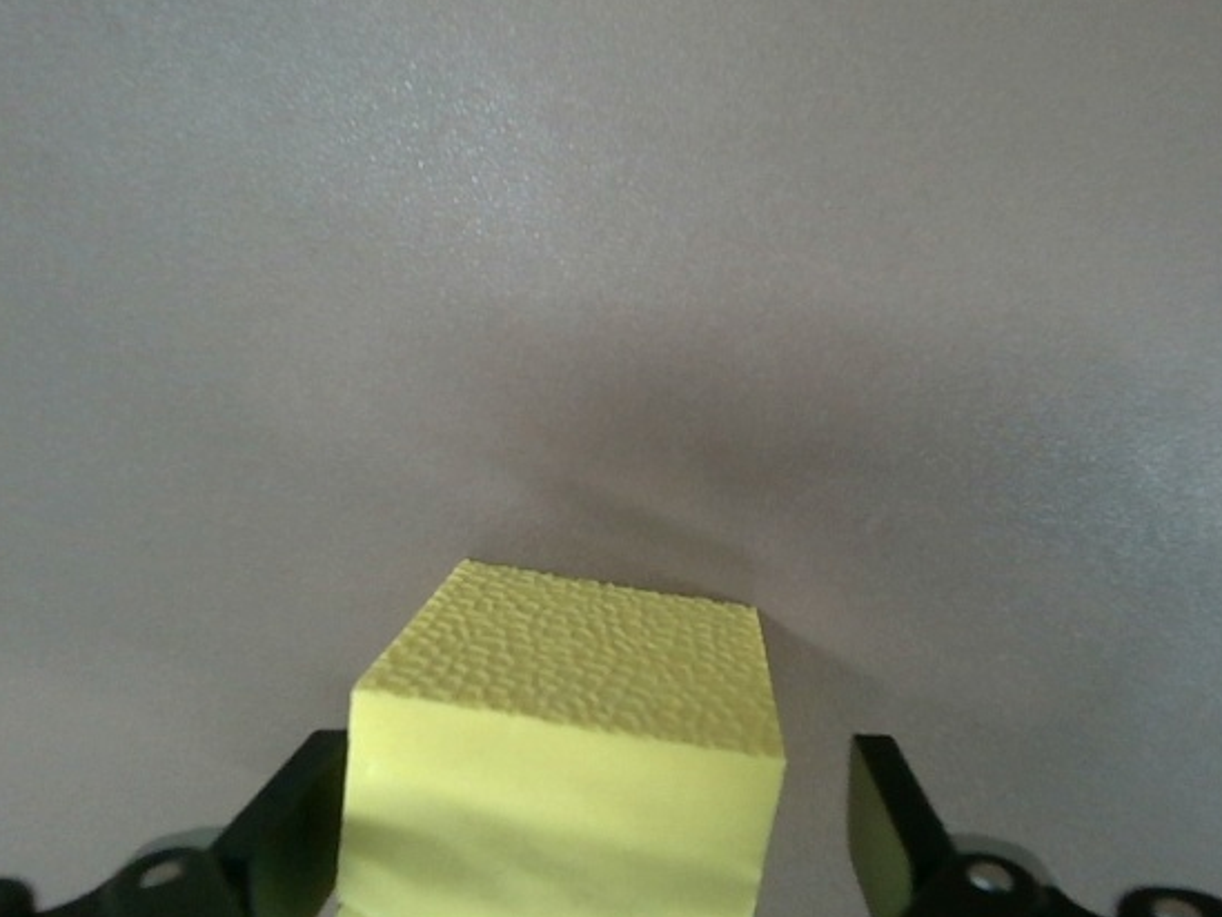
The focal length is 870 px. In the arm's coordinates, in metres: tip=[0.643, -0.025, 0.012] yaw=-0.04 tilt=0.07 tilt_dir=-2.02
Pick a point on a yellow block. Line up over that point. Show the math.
Yellow block: pixel (570, 775)
Spot straight below the gripper: (602, 785)
Error right in the image ≈ 0.000 m
Error up in the image ≈ 0.025 m
Image right, in the arm's axes = (cos(yaw), sin(yaw)) = (cos(-0.04), sin(-0.04)) = (0.999, -0.040)
Image up, in the arm's axes = (-sin(yaw), cos(yaw)) = (0.040, 0.999)
Move = error right × image right + error up × image up = 0.000 × (0.999, -0.040) + 0.025 × (0.040, 0.999) = (0.001, 0.025) m
Goal = tip + move = (0.643, -0.025) + (0.001, 0.025) = (0.644, 0.000) m
Length of the move = √(0.001² + 0.025²) = 0.025 m
Lined up before the move (within 0.02 m)? 0.025 ≥ 0.02, so no
